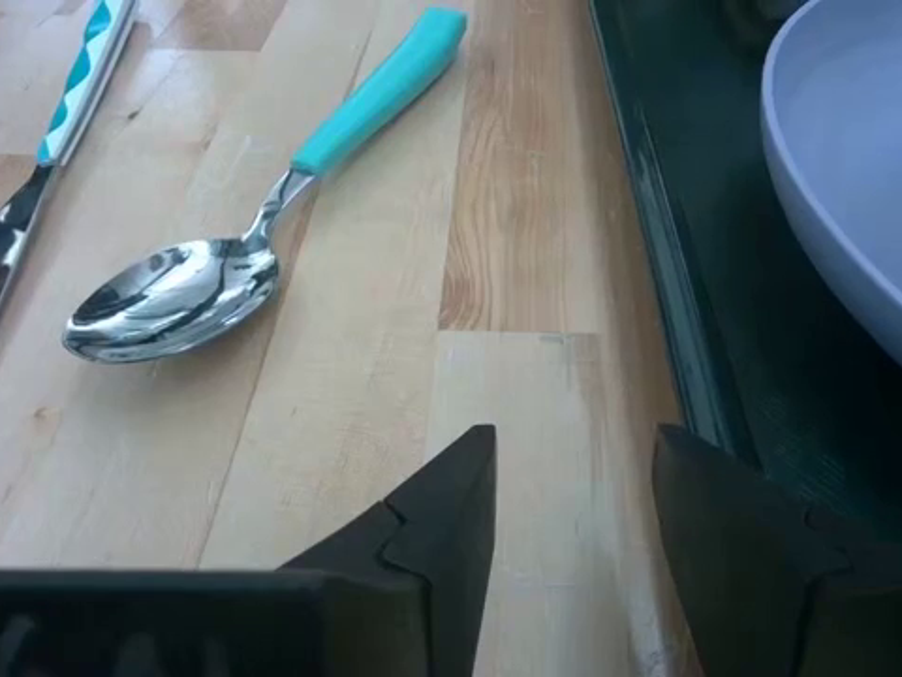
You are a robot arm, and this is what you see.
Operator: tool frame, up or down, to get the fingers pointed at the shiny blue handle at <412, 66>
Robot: up
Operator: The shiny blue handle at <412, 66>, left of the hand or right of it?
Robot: left
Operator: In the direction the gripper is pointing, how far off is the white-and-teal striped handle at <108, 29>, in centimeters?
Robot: approximately 18 centimeters
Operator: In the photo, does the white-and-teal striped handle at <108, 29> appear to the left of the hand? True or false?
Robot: true
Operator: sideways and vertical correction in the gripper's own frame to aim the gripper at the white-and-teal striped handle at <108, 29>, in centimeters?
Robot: 17 centimeters to the left, 9 centimeters up
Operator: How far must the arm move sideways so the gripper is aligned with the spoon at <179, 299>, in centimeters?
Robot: 9 centimeters to the left
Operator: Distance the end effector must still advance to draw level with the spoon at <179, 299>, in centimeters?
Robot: approximately 5 centimeters
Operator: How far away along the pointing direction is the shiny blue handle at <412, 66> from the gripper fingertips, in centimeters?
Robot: approximately 15 centimeters
